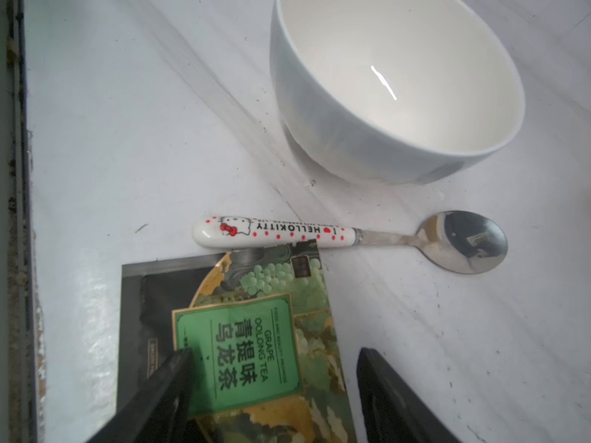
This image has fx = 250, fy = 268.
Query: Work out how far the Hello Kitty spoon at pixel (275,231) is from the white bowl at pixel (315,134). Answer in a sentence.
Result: I'd say 0.045 m.
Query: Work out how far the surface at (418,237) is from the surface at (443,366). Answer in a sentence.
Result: I'd say 0.064 m.
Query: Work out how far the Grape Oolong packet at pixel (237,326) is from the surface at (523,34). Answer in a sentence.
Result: I'd say 0.458 m.
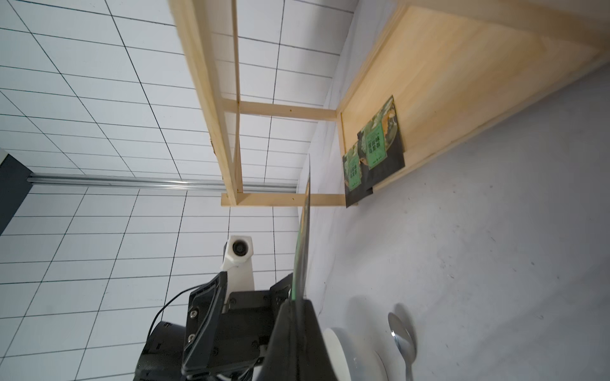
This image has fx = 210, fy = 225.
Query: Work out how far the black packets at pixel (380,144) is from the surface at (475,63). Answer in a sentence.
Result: I'd say 0.116 m.
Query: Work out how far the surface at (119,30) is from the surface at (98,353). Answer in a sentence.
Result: I'd say 0.721 m.
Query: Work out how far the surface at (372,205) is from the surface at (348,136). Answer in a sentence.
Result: I'd say 0.121 m.
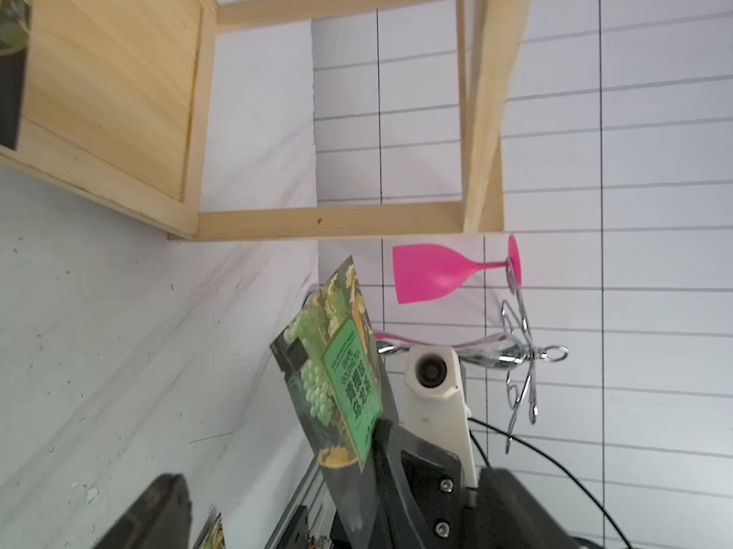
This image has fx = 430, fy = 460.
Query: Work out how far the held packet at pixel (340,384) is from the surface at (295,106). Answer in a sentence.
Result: I'd say 0.516 m.
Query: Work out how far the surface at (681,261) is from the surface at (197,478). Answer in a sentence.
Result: I'd say 0.684 m.
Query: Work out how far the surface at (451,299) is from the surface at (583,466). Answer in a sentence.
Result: I'd say 0.302 m.
